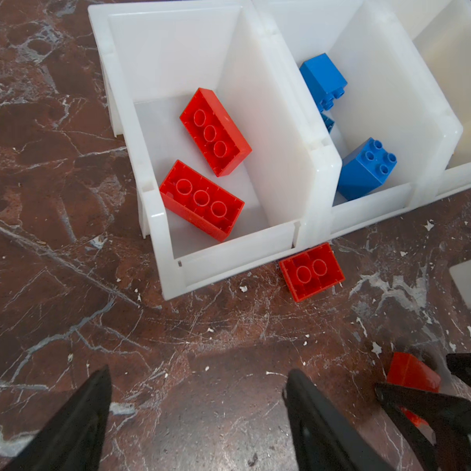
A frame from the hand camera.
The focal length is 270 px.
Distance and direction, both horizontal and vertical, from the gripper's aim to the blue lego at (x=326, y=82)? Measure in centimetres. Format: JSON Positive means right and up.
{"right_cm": 12.8, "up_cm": 9.5}
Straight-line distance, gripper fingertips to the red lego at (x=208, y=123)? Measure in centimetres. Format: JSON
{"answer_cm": 19.5}
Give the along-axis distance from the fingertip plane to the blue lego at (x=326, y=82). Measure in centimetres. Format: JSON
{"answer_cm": 22.9}
